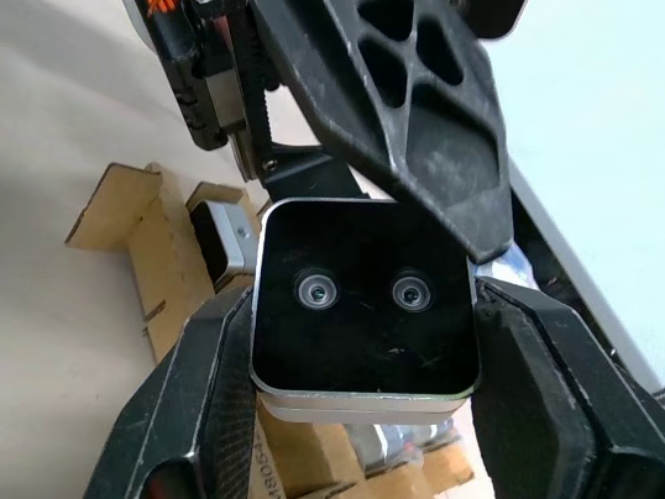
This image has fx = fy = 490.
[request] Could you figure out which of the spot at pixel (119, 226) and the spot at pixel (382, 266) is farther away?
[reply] The spot at pixel (119, 226)
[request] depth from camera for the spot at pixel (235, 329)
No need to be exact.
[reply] Roughly 0.08 m
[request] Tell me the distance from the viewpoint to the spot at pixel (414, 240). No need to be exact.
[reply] Roughly 0.09 m
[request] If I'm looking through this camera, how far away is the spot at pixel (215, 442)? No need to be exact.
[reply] Roughly 0.06 m
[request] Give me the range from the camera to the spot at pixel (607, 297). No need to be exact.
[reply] Roughly 0.78 m
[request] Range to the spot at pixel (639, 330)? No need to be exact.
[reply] Roughly 0.74 m
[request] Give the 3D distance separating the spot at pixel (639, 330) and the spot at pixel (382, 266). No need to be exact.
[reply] Roughly 0.80 m
